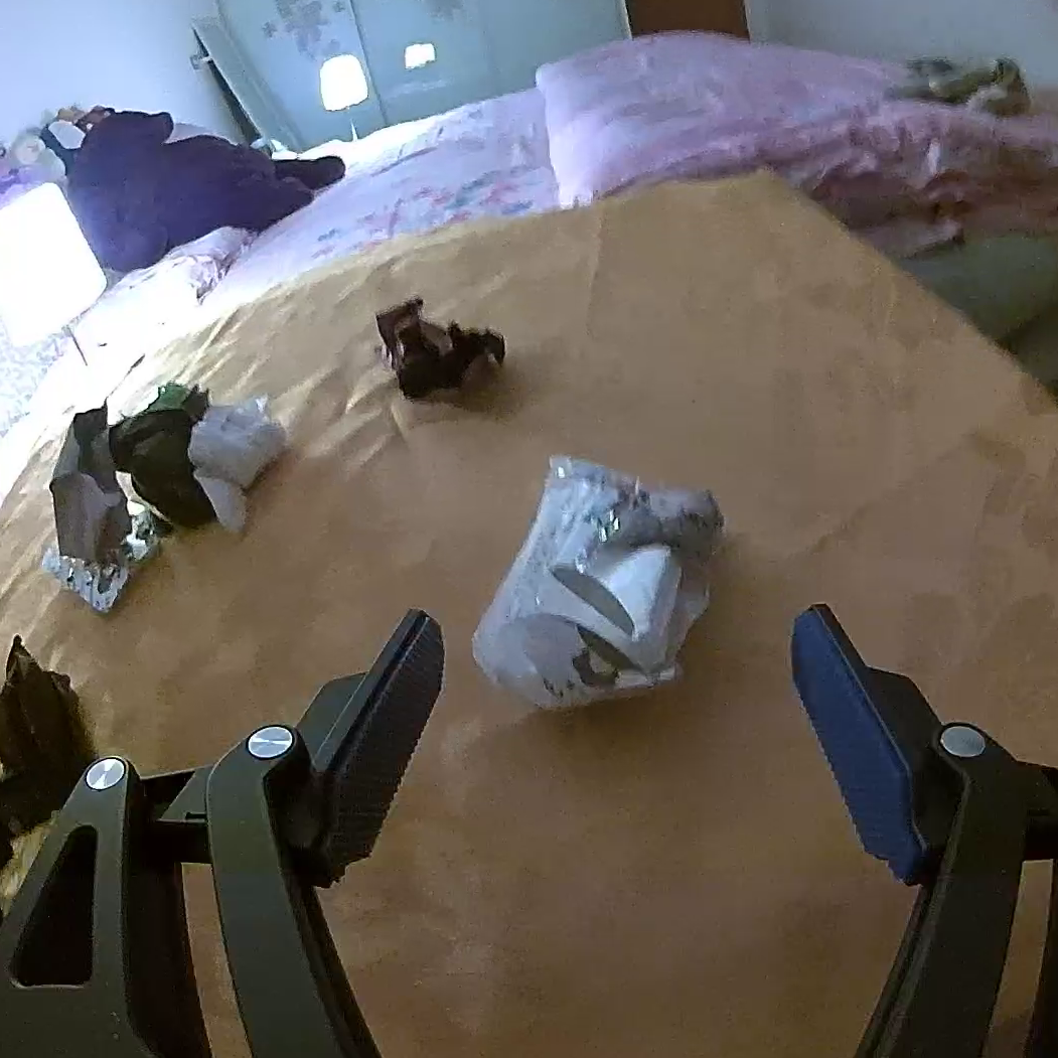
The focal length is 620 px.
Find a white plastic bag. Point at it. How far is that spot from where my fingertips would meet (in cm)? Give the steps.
Where the fingertips would meet: pixel (624, 637), depth ~ 12.9 cm
White plastic bag: pixel (603, 592), depth ~ 13.4 cm
Forward = object depth - fingertip depth = 13.4 - 12.9 = 0.5 cm
Right of the fingertips ~ -0.5 cm
Down from the fingertips ~ -0.9 cm
Total distance = sqrt(forward**2 + right**2 + down**2) = sqrt(0.5**2 + (-0.5)**2 + (-0.9)**2) = 1.1 cm
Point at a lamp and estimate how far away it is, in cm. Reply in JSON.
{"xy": [346, 88], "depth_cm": 181.4}
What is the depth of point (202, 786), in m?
0.065
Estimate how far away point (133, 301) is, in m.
0.902
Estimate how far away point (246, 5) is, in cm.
223.0
